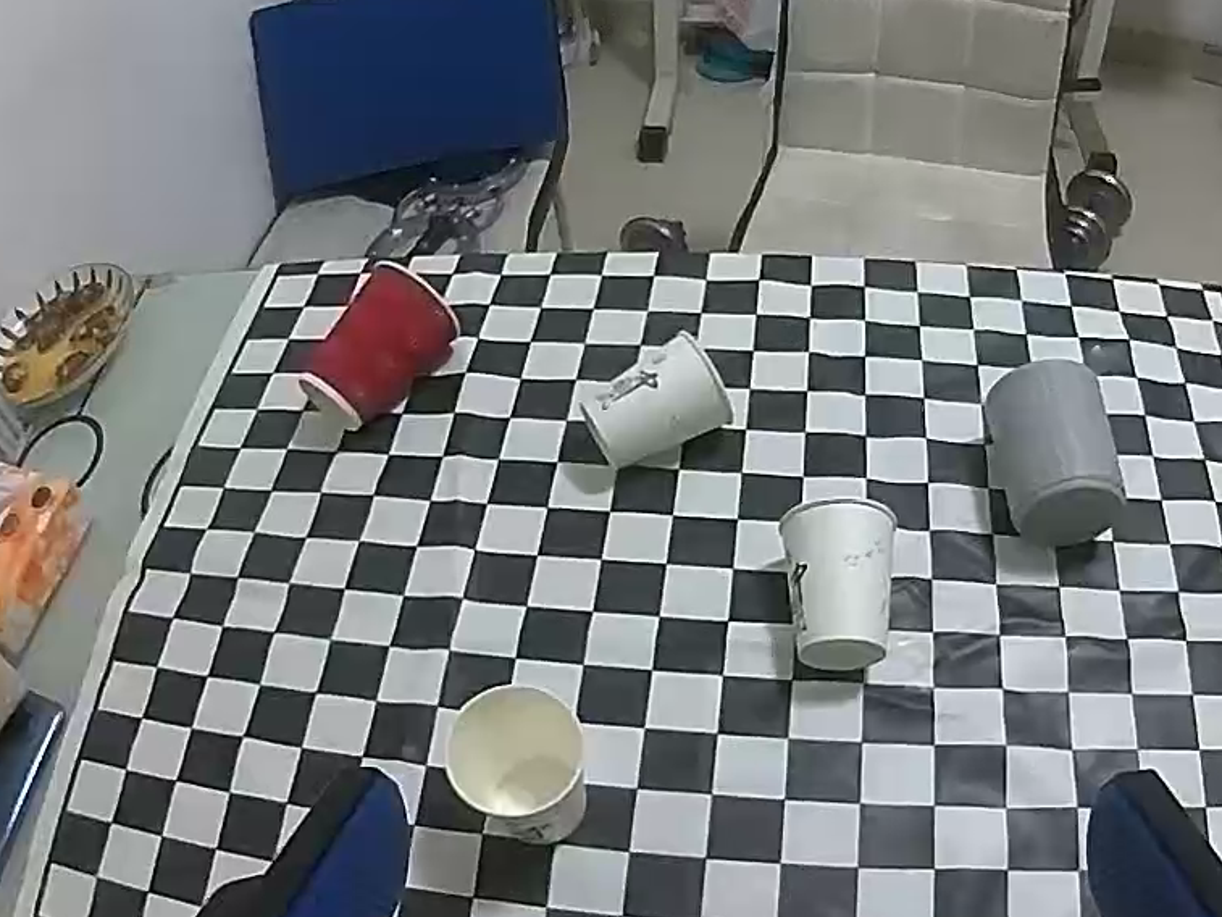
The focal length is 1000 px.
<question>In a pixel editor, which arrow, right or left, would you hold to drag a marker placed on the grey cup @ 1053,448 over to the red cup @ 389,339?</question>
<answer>left</answer>
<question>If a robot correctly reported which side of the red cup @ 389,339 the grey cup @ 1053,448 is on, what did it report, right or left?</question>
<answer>right</answer>
